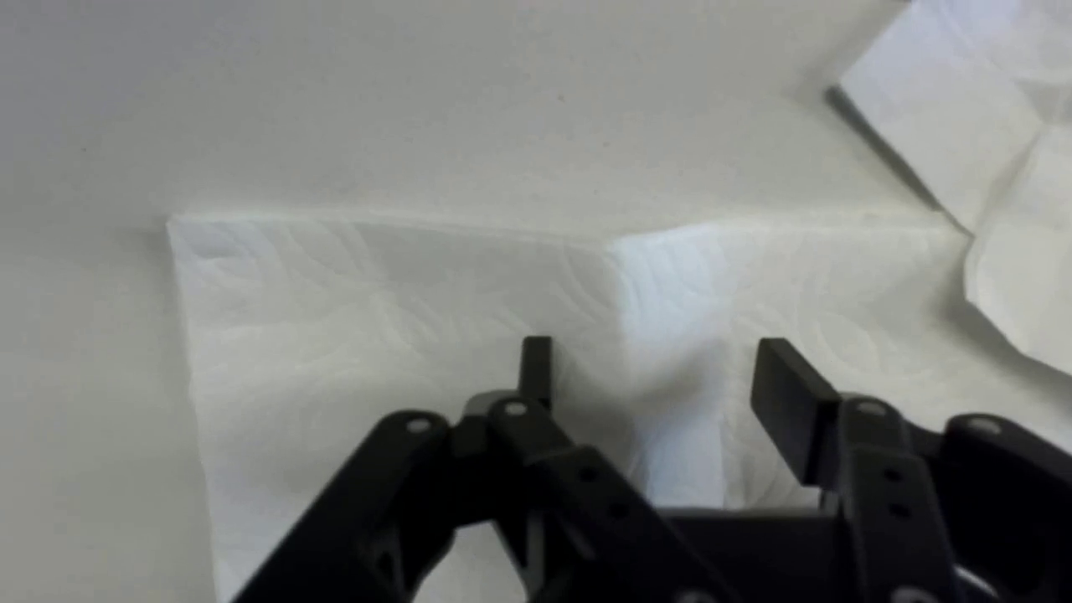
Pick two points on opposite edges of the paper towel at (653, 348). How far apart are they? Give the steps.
True size ≈ 23.0 cm
Endpoints: (196, 410), (967, 306)
Apparent size = √((967 - 196)² + (410 - 306)²) = 778 px
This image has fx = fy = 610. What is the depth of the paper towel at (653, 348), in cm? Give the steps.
Distance = focal length · true size / apparent size = 610 · 23.0 / 778 = 18.0 cm
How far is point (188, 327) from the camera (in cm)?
18.0
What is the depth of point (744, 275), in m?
0.175
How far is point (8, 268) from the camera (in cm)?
17.4
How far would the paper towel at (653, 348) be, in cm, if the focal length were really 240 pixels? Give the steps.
Distance = focal length · true size / apparent size = 240 · 23.0 / 778 = 7.1 cm
